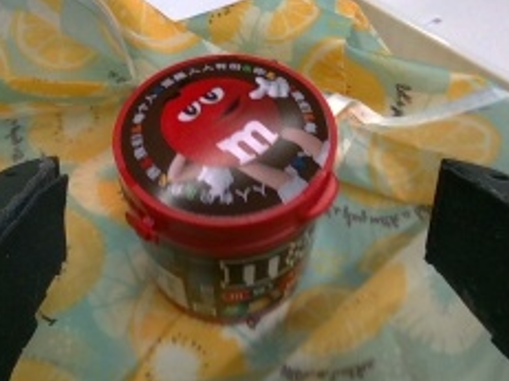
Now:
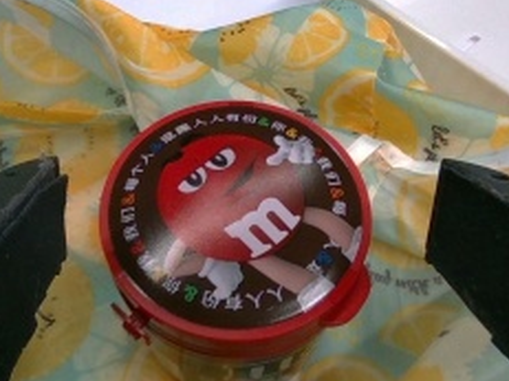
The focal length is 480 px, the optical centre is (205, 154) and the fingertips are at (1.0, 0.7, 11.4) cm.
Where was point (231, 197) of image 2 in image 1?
[221, 122]
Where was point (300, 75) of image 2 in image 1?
[280, 47]
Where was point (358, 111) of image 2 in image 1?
[331, 76]
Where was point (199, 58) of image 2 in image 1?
[191, 31]
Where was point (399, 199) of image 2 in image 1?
[371, 149]
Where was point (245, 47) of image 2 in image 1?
[231, 26]
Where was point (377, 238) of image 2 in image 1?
[353, 184]
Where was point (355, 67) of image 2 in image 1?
[327, 36]
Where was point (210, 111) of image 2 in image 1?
[202, 62]
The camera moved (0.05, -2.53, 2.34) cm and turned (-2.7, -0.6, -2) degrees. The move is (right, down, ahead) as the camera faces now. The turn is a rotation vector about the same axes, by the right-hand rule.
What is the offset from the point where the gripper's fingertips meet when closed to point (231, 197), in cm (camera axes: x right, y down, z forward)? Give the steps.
In image 1: (221, 122)
Lens distortion: small
Without the rotation = (221, 122) rotated by (2.7, 0.6, 2) degrees = (228, 100)
Parallax in y = 100 − 197 = -97 px
Pixels from centre = 100 − 154 = -54 px
Depth = (focal length × move down − pixels from centre × move ahead) ÷ parallax = (480 × (-2.53) − (-54) × 2.34) ÷ (-97) = (-1214.4 − (-126.36)) ÷ (-97) = -1088.04 ÷ (-97) = 11.2 cm
Right of the camera = (x − centre x) × depth ÷ focal length = (231 − 205) × 11.2 ÷ 480 = 0.6 cm
Down from the camera = (y − centre y) × depth ÷ focal length = (197 − 154) × 11.2 ÷ 480 = 1.0 cm
From the fingertips = (right, down, depth) − fingertips = (0.6, 1.0, 11.2) − (1.0, 0.7, 11.4) = (-0.4, 0.3, -0.2) cm
If I closed now, would that point be between the fingertips? yes
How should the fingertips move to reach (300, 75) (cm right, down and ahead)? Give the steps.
In image 1: (280, 47)
Lens distortion: small
Without the rotation = (280, 47) rotated by (2.7, 0.6, 2) degrees = (290, 26)
Parallax in y = 26 − 75 = -49 px
Pixels from centre = 26 − 154 = -128 px
Depth = (focal length × move down − pixels from centre × move ahead) ÷ parallax = (480 × (-2.53) − (-128) × 2.34) ÷ (-49) = (-1214.4 − (-299.52)) ÷ (-49) = -914.88 ÷ (-49) = 18.7 cm
Right of the camera = (x − centre x) × depth ÷ focal length = (300 − 205) × 18.7 ÷ 480 = 3.7 cm
Down from the camera = (y − centre y) × depth ÷ focal length = (75 − 154) × 18.7 ÷ 480 = -3.1 cm
From the fingertips = (right, down, depth) − fingertips = (3.7, -3.1, 18.7) − (1.0, 0.7, 11.4) = (2.7, -3.8, 7.3) cm
If I closed now, would that point be between the fingertips? no
